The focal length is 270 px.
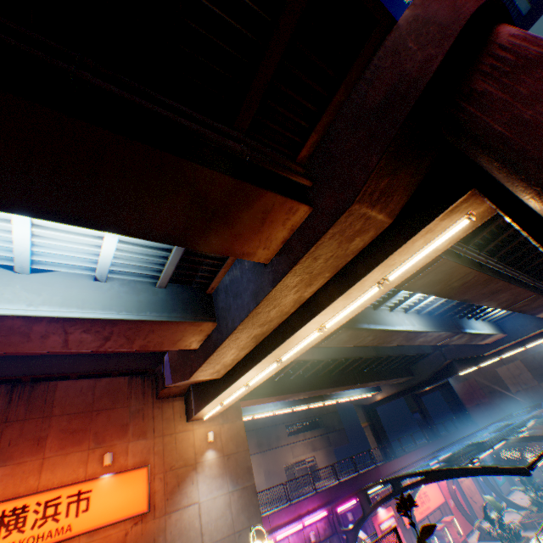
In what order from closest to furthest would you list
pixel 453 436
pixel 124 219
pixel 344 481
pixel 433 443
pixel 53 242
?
pixel 124 219, pixel 53 242, pixel 344 481, pixel 433 443, pixel 453 436

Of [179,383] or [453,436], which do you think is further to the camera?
[453,436]

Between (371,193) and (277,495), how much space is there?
149 ft

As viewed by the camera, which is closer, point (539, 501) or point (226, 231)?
point (226, 231)

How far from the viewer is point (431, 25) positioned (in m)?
4.54

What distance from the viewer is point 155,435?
13023 millimetres

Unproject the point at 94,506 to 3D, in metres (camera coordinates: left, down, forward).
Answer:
(6.80, 9.02, 10.44)

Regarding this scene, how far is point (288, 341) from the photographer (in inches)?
344

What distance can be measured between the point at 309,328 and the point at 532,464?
1255cm

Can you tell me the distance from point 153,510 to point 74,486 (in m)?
3.28

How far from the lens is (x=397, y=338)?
1777 centimetres

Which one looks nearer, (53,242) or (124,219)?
(124,219)

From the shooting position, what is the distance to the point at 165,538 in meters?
11.1

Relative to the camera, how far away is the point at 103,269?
7.83 meters

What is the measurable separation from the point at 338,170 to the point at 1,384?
50.4 feet

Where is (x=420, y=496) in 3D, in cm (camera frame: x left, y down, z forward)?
(-1315, 1990, 2398)

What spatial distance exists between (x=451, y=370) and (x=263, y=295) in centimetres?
3497

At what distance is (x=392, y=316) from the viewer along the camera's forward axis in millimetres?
16938

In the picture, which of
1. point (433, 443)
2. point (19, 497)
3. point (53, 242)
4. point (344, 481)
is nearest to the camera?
point (53, 242)

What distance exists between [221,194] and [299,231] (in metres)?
2.11

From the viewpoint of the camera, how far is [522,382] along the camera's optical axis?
33750 mm

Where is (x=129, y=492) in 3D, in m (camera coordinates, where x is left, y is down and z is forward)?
(5.85, 9.10, 11.18)

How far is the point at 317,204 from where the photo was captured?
244 inches
